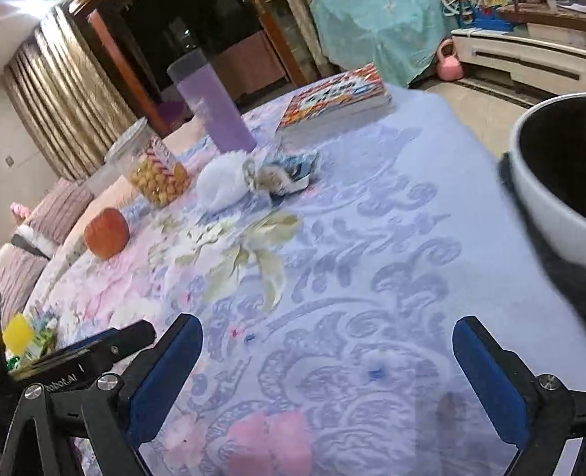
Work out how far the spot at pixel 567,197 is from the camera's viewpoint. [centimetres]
20.6 cm
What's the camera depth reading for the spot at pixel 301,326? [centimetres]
18.4 cm
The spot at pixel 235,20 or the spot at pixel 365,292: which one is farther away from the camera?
the spot at pixel 235,20
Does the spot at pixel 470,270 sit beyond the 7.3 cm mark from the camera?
yes
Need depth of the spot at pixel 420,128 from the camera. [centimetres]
28.4 cm
